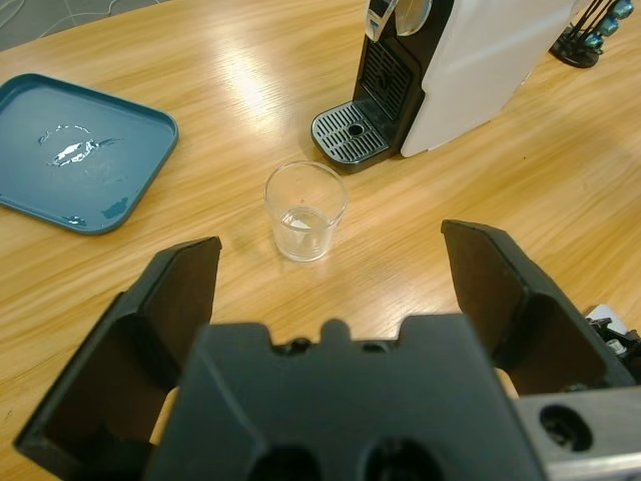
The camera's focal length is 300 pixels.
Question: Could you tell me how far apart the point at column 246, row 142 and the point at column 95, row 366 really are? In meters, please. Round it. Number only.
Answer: 0.35

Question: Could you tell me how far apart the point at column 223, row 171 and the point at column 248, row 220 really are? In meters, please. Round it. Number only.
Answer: 0.07

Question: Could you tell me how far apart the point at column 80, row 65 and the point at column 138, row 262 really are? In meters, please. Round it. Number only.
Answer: 0.31

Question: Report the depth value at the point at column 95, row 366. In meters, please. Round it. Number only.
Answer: 0.06

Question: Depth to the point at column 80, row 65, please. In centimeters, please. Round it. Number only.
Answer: 38

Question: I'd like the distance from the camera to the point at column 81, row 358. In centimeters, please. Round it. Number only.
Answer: 6

